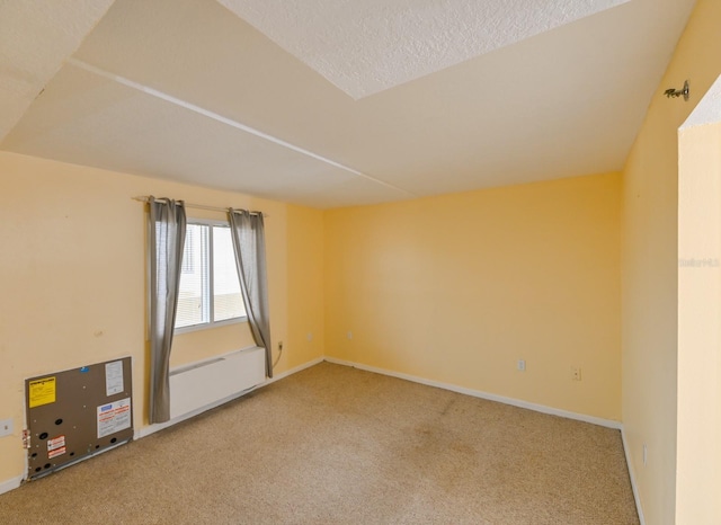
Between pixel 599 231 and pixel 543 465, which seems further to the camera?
pixel 599 231

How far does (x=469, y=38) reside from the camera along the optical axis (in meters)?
0.99

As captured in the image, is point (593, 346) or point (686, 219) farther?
point (593, 346)

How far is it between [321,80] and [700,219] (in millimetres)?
1512

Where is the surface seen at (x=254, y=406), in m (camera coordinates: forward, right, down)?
(3.33, -1.12, 1.51)

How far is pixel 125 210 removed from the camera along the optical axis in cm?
271

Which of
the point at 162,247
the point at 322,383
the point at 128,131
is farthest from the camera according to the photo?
the point at 322,383

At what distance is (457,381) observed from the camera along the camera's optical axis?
12.0 ft

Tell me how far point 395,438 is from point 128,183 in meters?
3.16

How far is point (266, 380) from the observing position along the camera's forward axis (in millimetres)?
3895

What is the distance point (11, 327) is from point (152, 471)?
54.8 inches

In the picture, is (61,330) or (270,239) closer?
(61,330)

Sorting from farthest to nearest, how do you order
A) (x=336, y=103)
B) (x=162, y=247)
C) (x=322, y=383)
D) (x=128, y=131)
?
(x=322, y=383), (x=162, y=247), (x=128, y=131), (x=336, y=103)

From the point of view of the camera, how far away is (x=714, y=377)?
1111 mm

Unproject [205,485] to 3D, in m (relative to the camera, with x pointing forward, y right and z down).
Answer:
(2.15, -1.05, 1.51)

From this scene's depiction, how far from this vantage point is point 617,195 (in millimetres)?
2803

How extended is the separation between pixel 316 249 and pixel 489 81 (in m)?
3.62

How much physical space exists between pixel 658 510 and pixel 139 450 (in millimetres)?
3353

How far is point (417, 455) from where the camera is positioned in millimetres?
2449

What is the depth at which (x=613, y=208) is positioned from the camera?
282 cm

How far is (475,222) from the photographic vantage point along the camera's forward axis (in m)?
3.54

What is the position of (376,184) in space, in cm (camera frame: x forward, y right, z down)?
(321, 17, -79)

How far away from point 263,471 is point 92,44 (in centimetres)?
256
